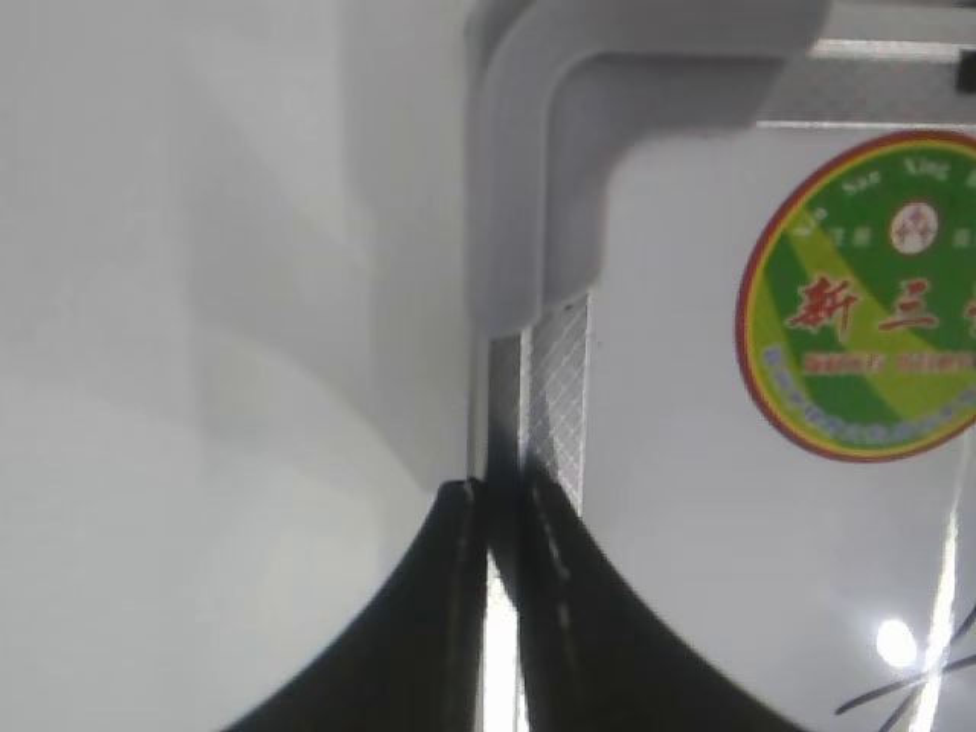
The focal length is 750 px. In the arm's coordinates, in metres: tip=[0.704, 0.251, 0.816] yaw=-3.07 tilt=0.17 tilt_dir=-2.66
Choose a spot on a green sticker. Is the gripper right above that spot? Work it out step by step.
Green sticker: pixel (871, 298)
Spot straight below the gripper: (496, 531)
Error right in the picture ≈ 0.061 m
Error up in the picture ≈ 0.041 m
Picture right, in the arm's axes = (cos(yaw), sin(yaw)) = (cos(-3.07), sin(-3.07)) = (-0.997, -0.072)
Picture up, in the arm's axes = (-sin(yaw), cos(yaw)) = (0.072, -0.997)
Move = error right · picture right + error up · picture up = 0.061 · (-0.997, -0.072) + 0.041 · (0.072, -0.997) = (-0.058, -0.045) m
New position = tip + move = (0.704, 0.251) + (-0.058, -0.045) = (0.646, 0.206) m
Distance to move = √((-0.058)² + (-0.045)²) = 0.073 m
Lined up (within 0.02 m)? 0.073 ≥ 0.02, so no
